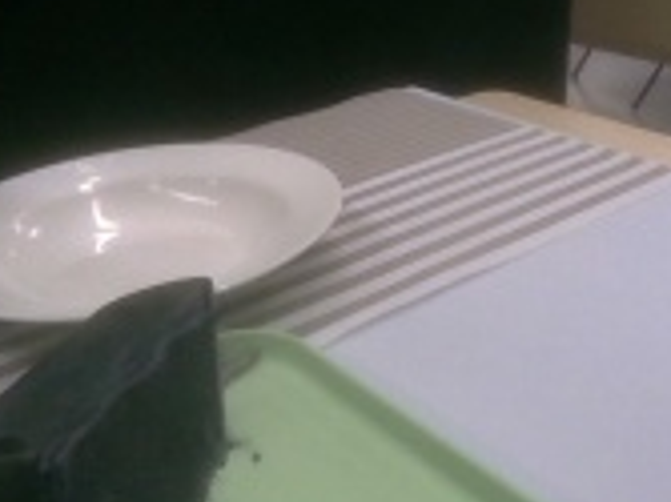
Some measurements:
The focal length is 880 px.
**Is the point at (628, 222) nearer than 30 centimeters to the camera or not?
A. No
B. Yes**
A.

**Find the depth of the point at (271, 263).
A. 41.3 centimeters
B. 21.4 centimeters
C. 11.1 centimeters
D. 79.5 centimeters**
A.

**Distance, the point at (271, 263) to the point at (275, 218)?
A. 4.7 centimeters
B. 7.6 centimeters**
B.

